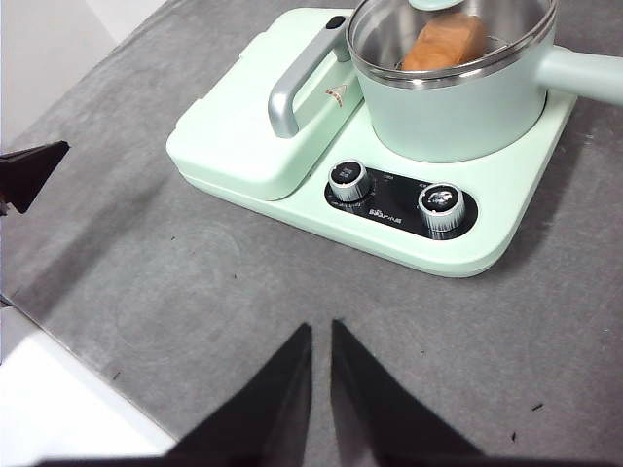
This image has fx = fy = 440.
Estimate the distance from the camera to the lid seen at 384,33. Give it in inches.

I'd estimate 15.0in.

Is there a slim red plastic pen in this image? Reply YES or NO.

NO

